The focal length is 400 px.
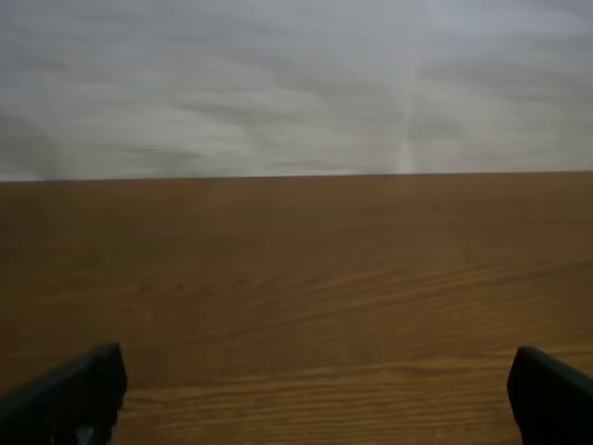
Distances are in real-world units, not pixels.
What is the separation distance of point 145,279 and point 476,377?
31.9cm

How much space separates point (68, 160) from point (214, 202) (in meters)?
0.234

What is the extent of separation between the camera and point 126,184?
60.5cm

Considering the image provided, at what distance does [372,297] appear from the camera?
1.295 ft

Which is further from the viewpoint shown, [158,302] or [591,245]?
[591,245]

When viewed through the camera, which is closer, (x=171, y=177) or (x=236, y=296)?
(x=236, y=296)

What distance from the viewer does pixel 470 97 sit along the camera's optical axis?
2.040 feet

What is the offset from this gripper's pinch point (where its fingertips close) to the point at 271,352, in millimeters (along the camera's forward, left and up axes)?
(233, 25, -71)

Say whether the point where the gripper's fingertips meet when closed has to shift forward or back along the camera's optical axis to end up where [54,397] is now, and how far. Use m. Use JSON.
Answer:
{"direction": "back", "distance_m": 0.019}

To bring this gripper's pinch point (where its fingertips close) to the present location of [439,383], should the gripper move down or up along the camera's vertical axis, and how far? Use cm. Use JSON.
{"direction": "down", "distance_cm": 8.9}

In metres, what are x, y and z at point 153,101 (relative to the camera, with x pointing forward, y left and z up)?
(0.575, 0.202, 0.171)

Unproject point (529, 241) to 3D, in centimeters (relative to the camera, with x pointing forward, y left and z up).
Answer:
(49.6, -29.7, -2.4)

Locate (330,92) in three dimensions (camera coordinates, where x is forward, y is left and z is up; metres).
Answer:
(0.595, -0.051, 0.194)

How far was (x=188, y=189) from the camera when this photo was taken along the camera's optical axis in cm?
59.9

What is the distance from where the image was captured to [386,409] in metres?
0.284

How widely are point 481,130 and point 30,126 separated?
2.241ft

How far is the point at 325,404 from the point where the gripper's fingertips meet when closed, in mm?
214

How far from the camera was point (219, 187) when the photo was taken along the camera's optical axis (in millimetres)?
606

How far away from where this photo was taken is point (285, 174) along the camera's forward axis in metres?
0.655

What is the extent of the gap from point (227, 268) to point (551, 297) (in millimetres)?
338

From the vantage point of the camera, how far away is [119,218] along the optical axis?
1.696 ft

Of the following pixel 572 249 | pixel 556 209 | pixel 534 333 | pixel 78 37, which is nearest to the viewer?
pixel 534 333

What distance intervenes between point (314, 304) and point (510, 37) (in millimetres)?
507

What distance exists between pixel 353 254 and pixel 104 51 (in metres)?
0.417

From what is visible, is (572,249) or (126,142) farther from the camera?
(126,142)

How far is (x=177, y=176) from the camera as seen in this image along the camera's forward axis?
0.635 metres

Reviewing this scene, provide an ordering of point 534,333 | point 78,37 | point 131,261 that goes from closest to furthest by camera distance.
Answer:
1. point 534,333
2. point 131,261
3. point 78,37
